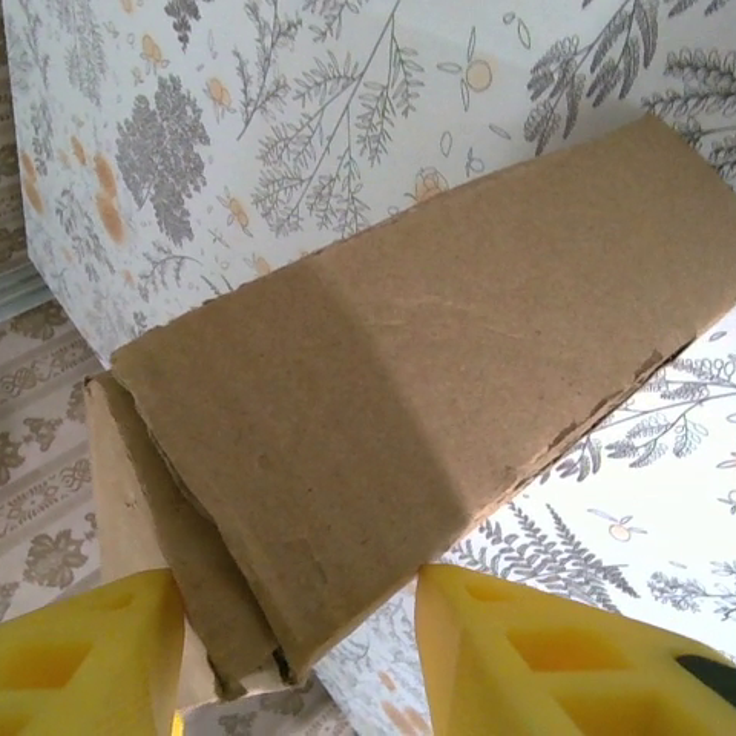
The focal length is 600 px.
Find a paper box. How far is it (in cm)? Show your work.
Location: (339, 414)
Edge pixels: (321, 252), (519, 485)
Size in pixels = sqrt((519 - 321)**2 + (485 - 252)**2) = 306 px
Real size ~ 5.2 cm
Distance = focal length * real size / size in pixels = 600 * 5.2 / 306 = 10.2 cm
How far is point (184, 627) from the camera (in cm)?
9.1
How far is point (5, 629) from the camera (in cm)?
7.2
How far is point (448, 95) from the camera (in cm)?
20.0
